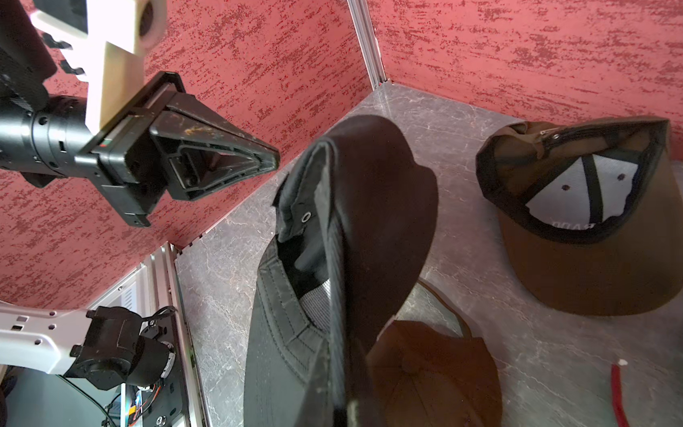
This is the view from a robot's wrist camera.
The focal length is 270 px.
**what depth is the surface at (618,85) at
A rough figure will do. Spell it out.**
Thirty-seven centimetres.

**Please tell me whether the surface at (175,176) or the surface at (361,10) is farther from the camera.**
The surface at (361,10).

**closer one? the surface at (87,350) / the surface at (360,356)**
The surface at (360,356).

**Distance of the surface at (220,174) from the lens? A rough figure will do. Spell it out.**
Twenty-two centimetres.

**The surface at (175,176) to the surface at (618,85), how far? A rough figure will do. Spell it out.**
Fifty-six centimetres.

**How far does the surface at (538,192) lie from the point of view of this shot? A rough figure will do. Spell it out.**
Forty-two centimetres.

